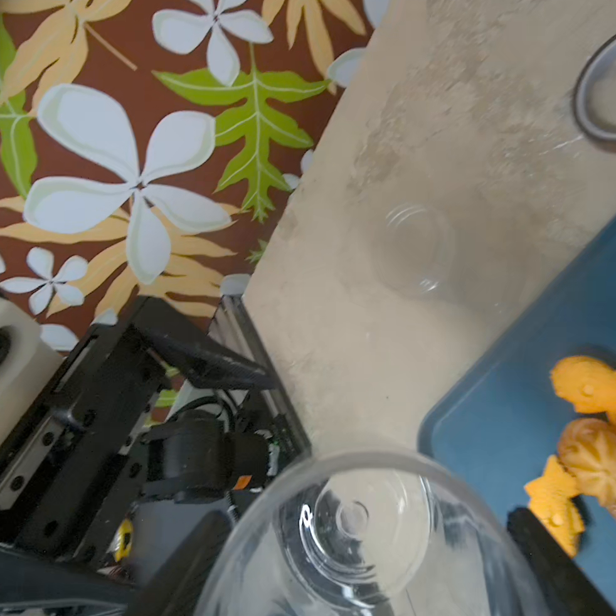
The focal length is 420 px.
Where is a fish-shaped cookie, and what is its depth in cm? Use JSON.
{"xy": [601, 389], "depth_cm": 28.1}
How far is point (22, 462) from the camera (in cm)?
19.2
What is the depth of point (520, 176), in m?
0.378
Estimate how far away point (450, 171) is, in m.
0.439
